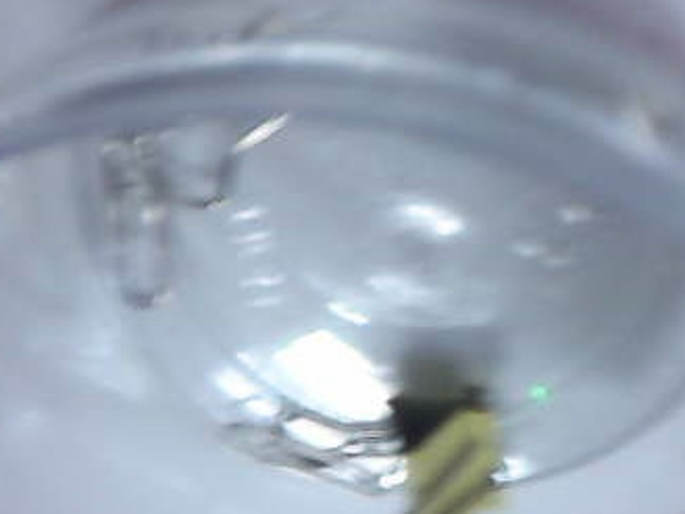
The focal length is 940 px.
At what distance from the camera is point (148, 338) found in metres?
0.159

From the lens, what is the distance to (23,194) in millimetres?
143

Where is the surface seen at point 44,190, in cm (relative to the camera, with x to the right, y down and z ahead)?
(-4.3, -1.0, 14.2)

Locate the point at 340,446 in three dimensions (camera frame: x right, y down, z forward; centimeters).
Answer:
(0.0, 3.3, 16.5)

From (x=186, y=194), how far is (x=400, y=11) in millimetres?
44

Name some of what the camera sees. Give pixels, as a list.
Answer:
- yellow clip (457,473)

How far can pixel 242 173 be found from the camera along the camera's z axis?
0.137 meters

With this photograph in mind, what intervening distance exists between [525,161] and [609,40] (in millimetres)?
20

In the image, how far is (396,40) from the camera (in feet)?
0.389

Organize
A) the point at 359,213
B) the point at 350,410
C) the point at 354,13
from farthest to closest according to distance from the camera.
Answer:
1. the point at 350,410
2. the point at 359,213
3. the point at 354,13

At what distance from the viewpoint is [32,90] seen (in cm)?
13.1

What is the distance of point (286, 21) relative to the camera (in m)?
0.120

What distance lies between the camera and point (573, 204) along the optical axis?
130mm

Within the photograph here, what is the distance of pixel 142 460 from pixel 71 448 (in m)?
0.013

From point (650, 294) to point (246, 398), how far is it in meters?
0.069

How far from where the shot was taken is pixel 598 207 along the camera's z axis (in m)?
0.130

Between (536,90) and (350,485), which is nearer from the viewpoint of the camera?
(536,90)

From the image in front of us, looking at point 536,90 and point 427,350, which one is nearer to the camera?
point 536,90
